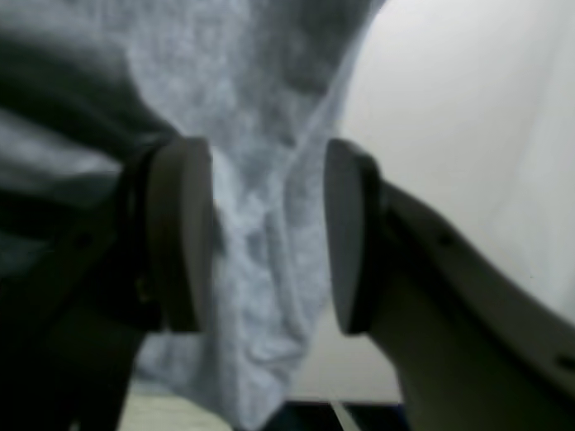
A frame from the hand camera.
how far away is the T-shirt @ [267, 256] from the spot at [196, 26]
Answer:
approx. 0.082 m
Of the T-shirt @ [267, 256] and the spot at [40, 331], which sits deeper in the scene?
Answer:
the T-shirt @ [267, 256]
Determine whether the spot at [455, 81] is located at a distance greater than 0.15 m from the camera. Answer yes or no.
Answer:
yes
how far away is the spot at [306, 88] from the camera in this shot
Answer:
approx. 0.155 m
